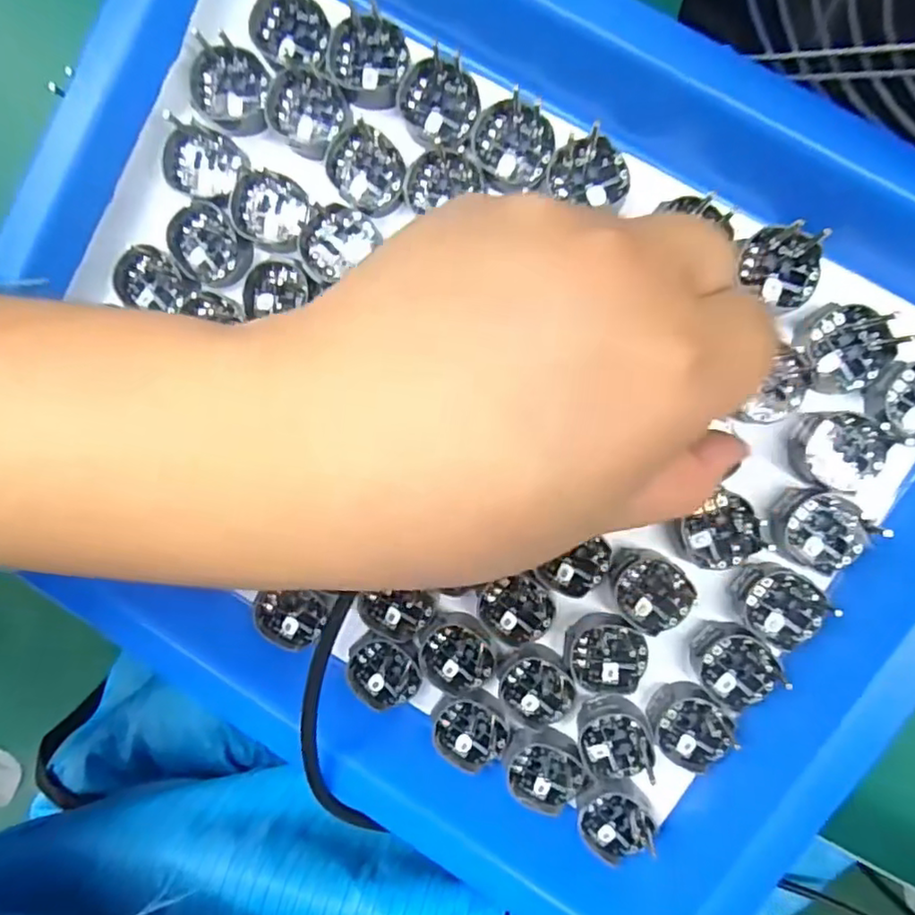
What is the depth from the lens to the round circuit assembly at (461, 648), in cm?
22.4
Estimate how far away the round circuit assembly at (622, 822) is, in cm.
22.1
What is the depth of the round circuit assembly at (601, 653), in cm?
22.1
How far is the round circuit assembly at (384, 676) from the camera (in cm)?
22.8
